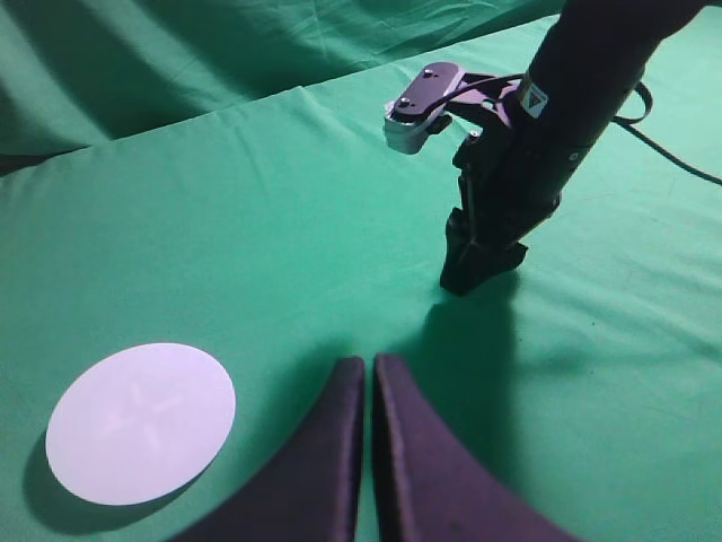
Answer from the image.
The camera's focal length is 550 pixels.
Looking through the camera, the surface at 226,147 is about 0.618 metres away.
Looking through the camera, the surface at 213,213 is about 0.533 metres away.
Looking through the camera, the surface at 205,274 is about 0.473 metres away.
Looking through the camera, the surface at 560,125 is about 0.285 metres away.
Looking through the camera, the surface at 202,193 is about 0.559 metres away.
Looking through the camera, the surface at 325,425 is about 0.087 metres away.
